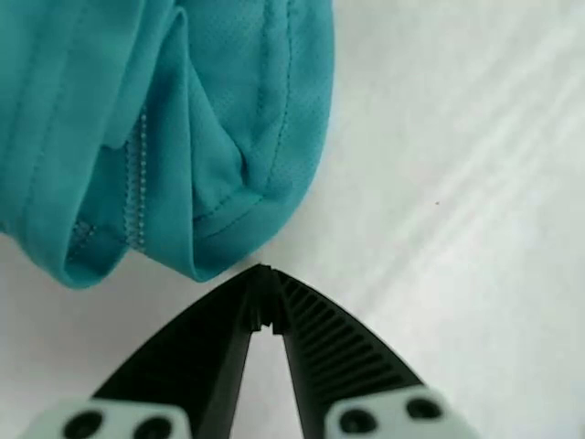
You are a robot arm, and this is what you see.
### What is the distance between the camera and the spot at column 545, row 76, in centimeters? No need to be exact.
11 cm

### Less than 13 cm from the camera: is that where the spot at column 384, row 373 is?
yes

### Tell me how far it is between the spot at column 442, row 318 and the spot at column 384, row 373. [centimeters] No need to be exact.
5 cm

